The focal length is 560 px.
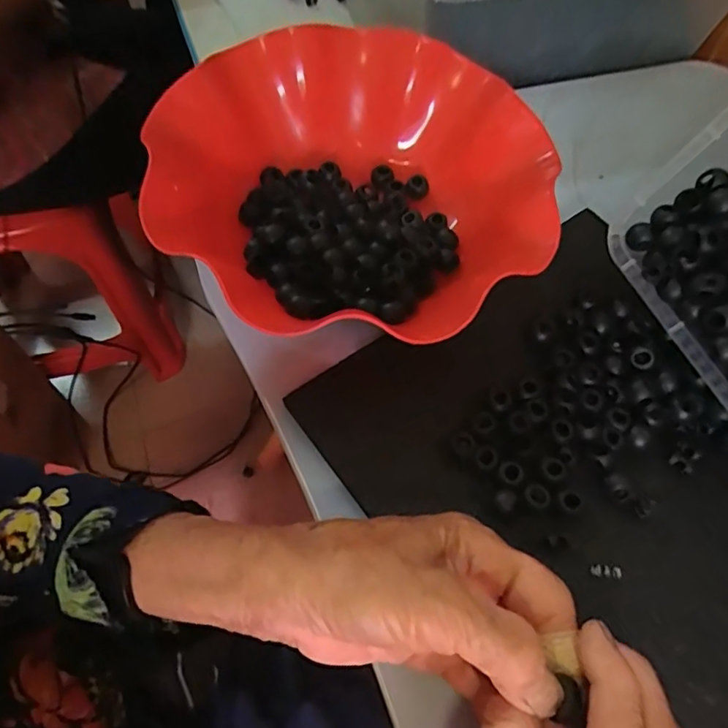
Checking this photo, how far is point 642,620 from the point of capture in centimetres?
25.9

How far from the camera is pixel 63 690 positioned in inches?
11.85

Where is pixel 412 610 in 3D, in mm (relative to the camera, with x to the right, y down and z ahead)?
(16, 83, 188)

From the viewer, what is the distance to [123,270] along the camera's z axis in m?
0.809

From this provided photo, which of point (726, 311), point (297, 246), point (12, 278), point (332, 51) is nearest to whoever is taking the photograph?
point (726, 311)

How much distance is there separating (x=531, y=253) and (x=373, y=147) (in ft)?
0.510

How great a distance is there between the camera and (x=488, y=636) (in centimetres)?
18.6

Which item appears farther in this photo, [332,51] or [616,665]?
[332,51]

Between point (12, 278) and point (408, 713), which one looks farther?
point (12, 278)

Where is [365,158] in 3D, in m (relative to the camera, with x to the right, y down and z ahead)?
(0.001, -0.141, 0.382)

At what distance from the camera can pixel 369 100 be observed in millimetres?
376

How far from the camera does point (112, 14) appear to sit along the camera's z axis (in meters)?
0.492

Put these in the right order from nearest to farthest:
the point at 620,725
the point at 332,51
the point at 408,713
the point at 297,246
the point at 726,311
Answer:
the point at 620,725 < the point at 408,713 < the point at 726,311 < the point at 297,246 < the point at 332,51

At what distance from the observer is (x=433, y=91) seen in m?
0.362

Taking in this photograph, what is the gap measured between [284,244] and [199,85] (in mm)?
97

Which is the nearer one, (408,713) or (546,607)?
(546,607)

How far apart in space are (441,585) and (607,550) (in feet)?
0.393

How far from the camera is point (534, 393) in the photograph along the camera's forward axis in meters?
0.298

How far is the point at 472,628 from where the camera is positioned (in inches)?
7.35

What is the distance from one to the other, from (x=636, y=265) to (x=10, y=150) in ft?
1.895

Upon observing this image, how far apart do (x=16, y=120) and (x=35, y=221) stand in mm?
166

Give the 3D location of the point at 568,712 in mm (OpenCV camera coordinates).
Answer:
(71, 122, 194)

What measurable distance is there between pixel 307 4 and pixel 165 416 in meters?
0.753
